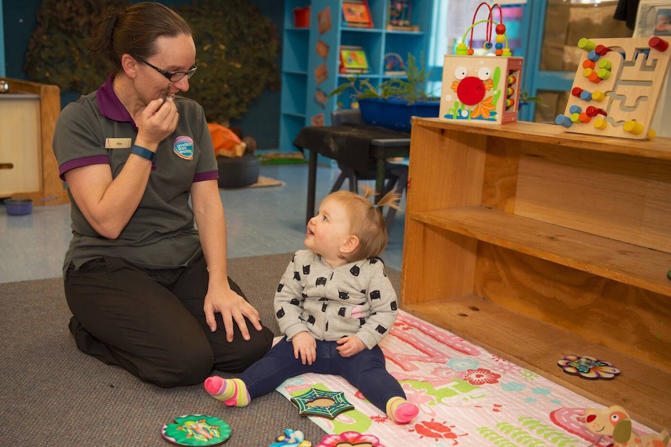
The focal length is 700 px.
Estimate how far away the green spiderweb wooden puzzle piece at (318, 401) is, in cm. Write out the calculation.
Endpoints: (290, 400), (354, 406)
Physical size ≈ 17.0 cm
Apparent size = √((354 - 290)² + (406 - 400)²) = 64 px
Distance from the camera = focal length × physical size / apparent size = 700 × 17.0 / 64 = 185.9 cm
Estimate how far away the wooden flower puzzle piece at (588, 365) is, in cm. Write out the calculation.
Endpoints: (558, 361), (619, 374)
Physical size ≈ 18.9 cm
Apparent size = √((619 - 558)² + (374 - 361)²) = 62 px
Distance from the camera = focal length × physical size / apparent size = 700 × 18.9 / 62 = 213.4 cm
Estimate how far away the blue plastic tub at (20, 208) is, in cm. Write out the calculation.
Endpoints: (5, 206), (32, 207)
Physical size ≈ 15.9 cm
Apparent size = √((32 - 5)² + (207 - 206)²) = 27 px
Distance from the camera = focal length × physical size / apparent size = 700 × 15.9 / 27 = 412.2 cm
